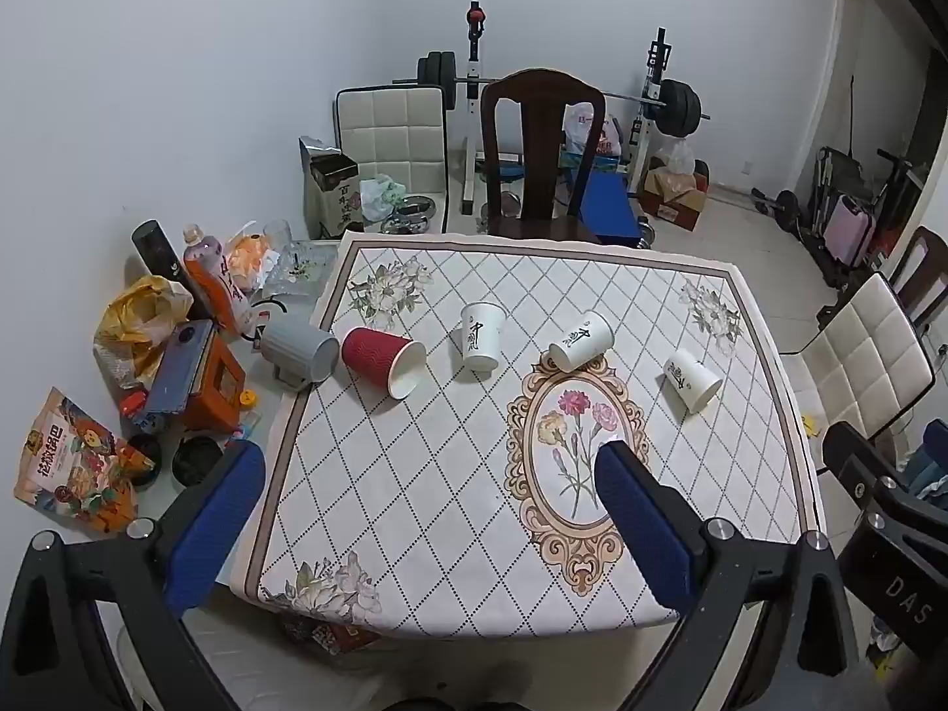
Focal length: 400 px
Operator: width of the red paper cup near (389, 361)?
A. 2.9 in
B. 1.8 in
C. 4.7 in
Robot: A.
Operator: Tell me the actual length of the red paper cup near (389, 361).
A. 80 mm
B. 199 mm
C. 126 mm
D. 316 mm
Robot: C.
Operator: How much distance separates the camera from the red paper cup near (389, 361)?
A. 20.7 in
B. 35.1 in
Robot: A.
